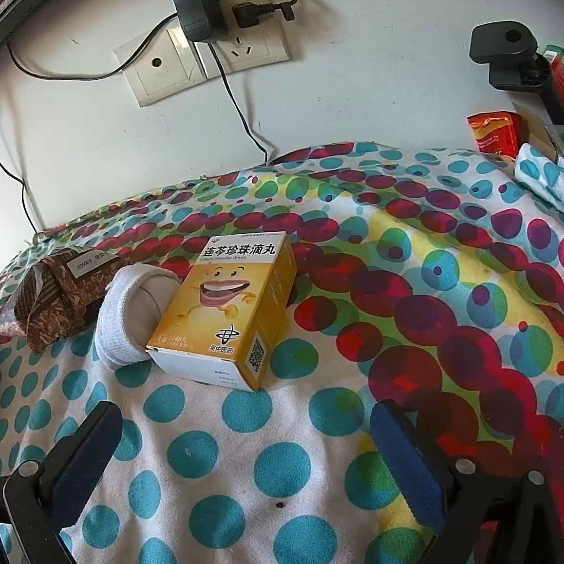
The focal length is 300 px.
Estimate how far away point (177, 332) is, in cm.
13.7
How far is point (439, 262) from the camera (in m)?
0.142
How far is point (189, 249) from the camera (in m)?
0.234
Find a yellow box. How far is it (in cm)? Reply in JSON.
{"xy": [218, 329], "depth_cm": 13.1}
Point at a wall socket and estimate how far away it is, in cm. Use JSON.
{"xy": [167, 67], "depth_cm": 21.8}
